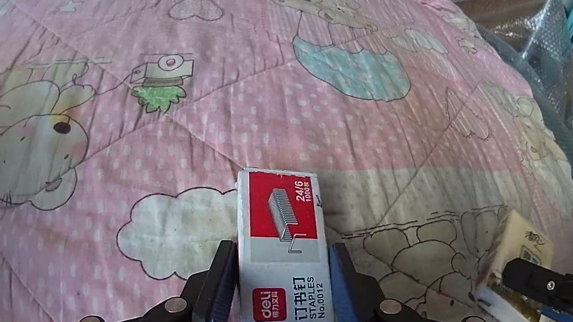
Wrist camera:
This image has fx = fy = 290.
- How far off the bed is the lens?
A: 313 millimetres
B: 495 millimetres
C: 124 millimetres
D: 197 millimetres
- C: 124 millimetres
